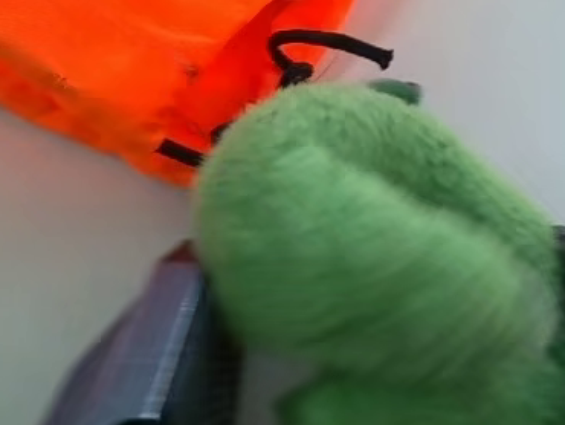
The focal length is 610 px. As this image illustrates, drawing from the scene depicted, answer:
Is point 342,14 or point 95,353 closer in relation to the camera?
point 95,353

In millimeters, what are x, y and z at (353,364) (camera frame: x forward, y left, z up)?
(74, -9, -19)

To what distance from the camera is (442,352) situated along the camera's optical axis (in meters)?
0.071

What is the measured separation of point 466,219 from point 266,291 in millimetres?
30

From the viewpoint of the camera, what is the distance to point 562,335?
8.0cm

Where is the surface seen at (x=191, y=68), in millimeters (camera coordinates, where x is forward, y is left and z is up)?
(105, 15, 25)

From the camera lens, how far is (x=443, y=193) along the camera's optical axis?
0.081 m

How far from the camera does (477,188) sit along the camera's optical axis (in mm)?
83

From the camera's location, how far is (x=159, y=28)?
0.106 meters

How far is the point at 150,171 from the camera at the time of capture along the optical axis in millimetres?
110

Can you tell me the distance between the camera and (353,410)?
0.250ft

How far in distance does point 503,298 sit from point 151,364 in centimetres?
4.2

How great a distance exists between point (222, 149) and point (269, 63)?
0.147 feet

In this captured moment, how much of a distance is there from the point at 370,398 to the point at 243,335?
0.018 meters

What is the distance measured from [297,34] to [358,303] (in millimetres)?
61

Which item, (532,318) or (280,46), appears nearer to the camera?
(532,318)

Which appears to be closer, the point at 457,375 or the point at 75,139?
the point at 457,375

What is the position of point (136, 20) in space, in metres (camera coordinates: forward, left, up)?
(0.106, 0.025, 0.033)

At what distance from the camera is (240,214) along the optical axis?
0.071m

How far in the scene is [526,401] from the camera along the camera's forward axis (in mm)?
76
